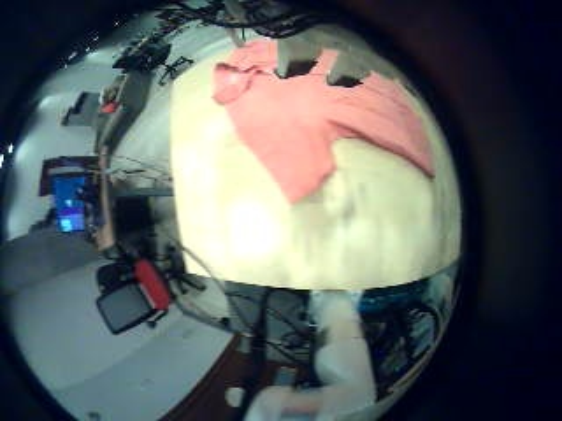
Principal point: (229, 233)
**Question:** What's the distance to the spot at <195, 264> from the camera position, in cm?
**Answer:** Looks like 39.2cm.

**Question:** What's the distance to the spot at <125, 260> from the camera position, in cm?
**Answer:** Looks like 138.1cm.

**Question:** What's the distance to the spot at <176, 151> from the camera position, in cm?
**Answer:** Looks like 34.6cm.

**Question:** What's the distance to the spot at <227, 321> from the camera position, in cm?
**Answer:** Looks like 142.9cm.

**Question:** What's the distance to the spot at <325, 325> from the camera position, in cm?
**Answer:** Looks like 17.2cm.

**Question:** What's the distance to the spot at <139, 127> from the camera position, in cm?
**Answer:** Looks like 166.7cm.

